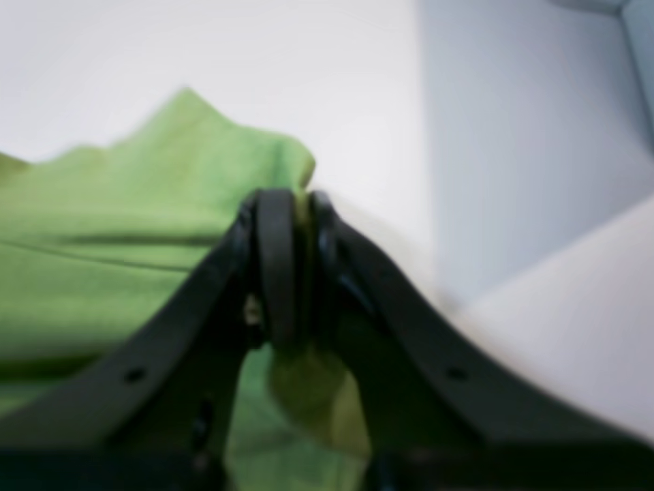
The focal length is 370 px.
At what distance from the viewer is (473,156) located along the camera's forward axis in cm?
19.3

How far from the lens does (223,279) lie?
82 mm

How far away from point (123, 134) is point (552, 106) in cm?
21.9

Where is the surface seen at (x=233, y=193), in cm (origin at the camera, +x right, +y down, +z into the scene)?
(-3.8, -2.1, 14.7)

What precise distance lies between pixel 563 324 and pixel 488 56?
0.476 ft

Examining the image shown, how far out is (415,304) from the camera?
7.6cm

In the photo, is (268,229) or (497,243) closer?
(268,229)

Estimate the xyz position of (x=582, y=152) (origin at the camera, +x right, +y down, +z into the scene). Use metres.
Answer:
(0.134, -0.049, 0.206)

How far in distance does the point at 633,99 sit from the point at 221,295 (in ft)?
0.857

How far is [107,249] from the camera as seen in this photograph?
0.442 feet

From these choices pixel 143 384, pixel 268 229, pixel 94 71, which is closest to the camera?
pixel 143 384

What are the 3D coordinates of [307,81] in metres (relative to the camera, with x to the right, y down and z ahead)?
(-0.010, -0.082, 0.186)

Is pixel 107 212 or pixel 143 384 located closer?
pixel 143 384

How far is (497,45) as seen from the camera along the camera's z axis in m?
0.215

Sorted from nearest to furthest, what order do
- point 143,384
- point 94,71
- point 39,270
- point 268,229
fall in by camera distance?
point 143,384 → point 268,229 → point 39,270 → point 94,71

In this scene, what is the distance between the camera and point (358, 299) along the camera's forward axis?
0.084 metres

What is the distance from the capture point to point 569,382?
0.561 ft

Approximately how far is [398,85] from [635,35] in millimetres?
152

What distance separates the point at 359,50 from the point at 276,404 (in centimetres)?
17.4

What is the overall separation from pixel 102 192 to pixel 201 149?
4.2 centimetres

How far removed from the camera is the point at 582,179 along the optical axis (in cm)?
20.1

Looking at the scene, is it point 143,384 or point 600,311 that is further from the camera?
point 600,311

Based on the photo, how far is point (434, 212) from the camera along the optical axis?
0.181 m
